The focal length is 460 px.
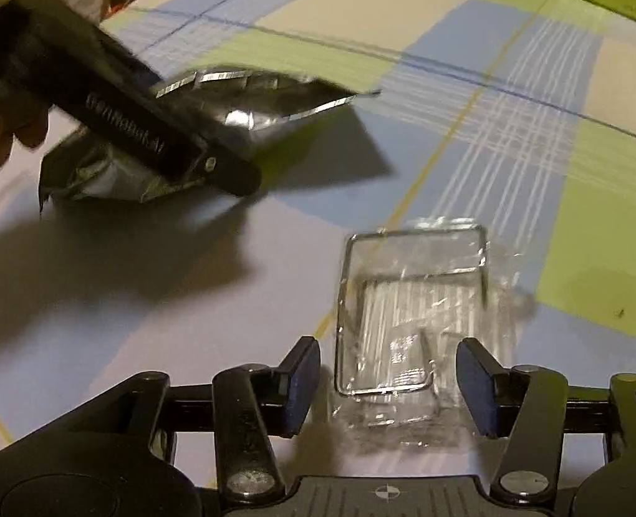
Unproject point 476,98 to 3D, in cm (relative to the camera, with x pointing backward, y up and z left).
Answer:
(-29.5, 11.0, -10.6)

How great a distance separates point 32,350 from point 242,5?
0.38 metres

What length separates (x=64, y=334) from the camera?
195 millimetres

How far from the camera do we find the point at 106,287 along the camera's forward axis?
0.21m

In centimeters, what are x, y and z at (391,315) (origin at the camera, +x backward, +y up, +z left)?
(-17.9, -2.2, -2.8)

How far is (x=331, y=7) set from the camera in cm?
40.3

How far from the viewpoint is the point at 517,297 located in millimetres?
192

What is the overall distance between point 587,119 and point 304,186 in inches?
8.00

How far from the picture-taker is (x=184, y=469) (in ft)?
0.51

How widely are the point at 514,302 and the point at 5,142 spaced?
23.9cm

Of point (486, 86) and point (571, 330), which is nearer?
point (571, 330)

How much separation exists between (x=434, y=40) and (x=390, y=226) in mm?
217

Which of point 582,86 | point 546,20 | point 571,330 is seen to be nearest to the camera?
point 571,330

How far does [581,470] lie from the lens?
136mm

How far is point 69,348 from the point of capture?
0.19 metres

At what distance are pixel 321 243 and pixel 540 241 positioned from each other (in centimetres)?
10.8

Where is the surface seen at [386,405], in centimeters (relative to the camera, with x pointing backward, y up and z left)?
(-16.7, -5.5, -2.4)

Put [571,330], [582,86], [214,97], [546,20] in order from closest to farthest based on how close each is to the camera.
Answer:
[571,330], [214,97], [582,86], [546,20]

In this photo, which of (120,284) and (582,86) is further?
(582,86)

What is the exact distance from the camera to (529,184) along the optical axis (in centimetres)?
23.9

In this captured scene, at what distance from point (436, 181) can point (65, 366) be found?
0.21 meters

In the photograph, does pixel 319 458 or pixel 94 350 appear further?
pixel 94 350

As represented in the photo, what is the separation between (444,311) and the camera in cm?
16.5
